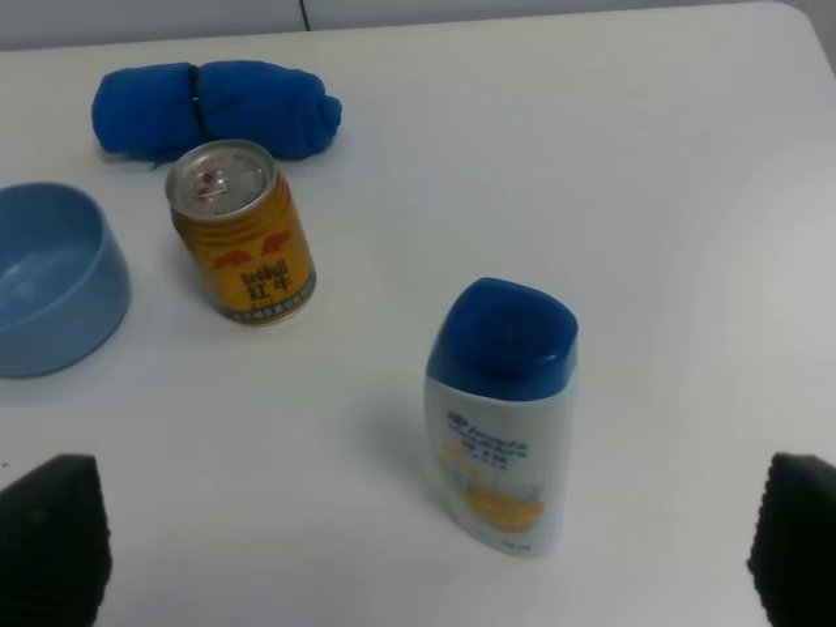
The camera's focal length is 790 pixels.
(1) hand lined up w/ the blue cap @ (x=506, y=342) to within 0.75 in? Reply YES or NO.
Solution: NO
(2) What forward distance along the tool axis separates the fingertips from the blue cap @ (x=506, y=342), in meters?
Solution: 0.13 m more.
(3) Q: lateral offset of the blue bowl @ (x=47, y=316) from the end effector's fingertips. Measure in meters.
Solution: Maybe 0.19 m left.
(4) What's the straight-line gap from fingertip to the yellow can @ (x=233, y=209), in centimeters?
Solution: 33 cm from the fingertips.
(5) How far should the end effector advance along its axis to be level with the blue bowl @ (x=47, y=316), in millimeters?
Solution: 304 mm or so.
